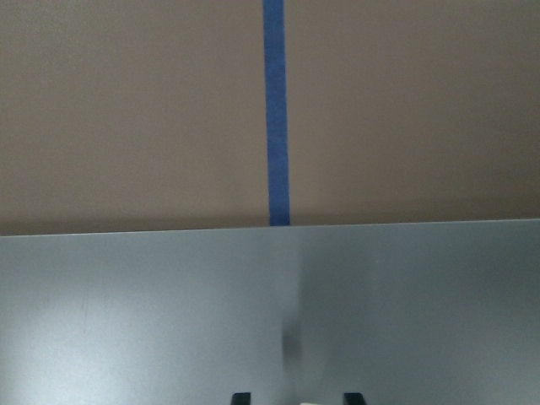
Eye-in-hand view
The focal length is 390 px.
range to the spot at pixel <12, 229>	20.4 centimeters
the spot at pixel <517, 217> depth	19.2 centimeters
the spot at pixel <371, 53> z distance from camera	19.3 centimeters
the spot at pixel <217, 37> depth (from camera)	19.6 centimeters
